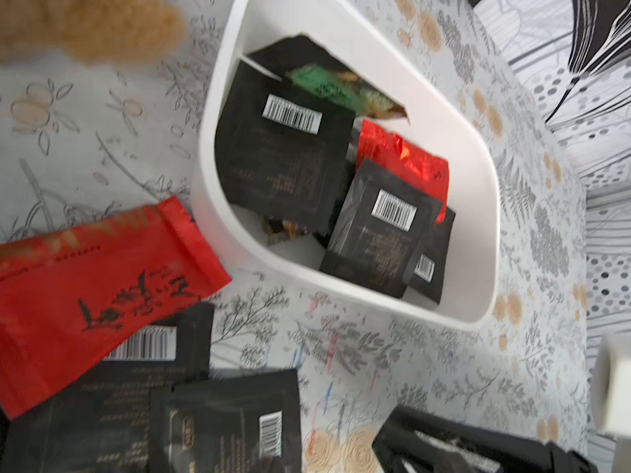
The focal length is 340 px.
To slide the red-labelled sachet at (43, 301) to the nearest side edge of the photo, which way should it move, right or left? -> left
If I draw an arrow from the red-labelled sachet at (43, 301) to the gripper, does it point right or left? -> right
